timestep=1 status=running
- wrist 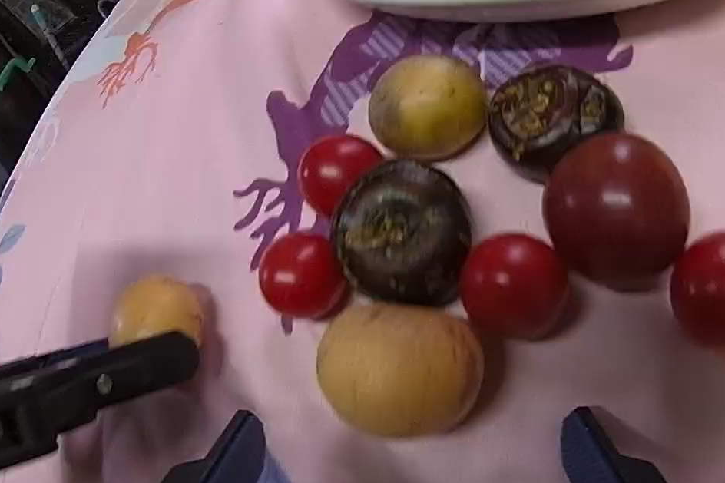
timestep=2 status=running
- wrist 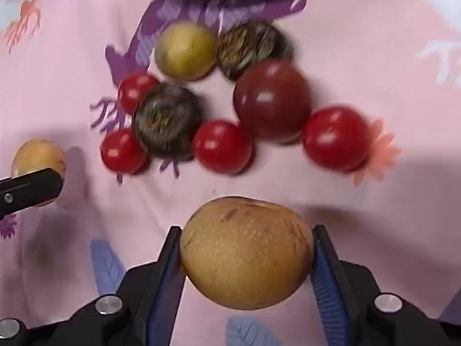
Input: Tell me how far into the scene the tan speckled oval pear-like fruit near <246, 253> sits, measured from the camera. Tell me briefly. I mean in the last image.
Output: The tan speckled oval pear-like fruit near <246, 253> sits about 9.4 cm away.
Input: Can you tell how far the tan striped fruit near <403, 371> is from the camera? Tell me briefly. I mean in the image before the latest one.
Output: Close to 10.3 cm.
